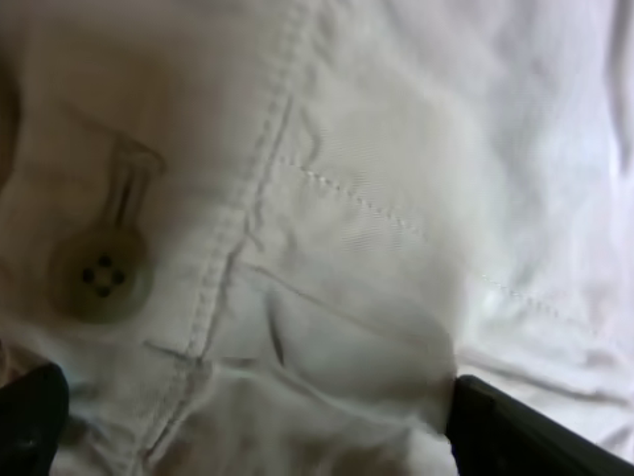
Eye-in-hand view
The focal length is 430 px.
how much do we shift the wrist sideways to center the fingers on the button @ (103, 275)
Use inches. Just the number. Count left as positive.
Answer:
1.2
Looking at this wrist-camera photo, should the end effector go up or down to be pointed right at the button @ (103, 275)?
Answer:
up
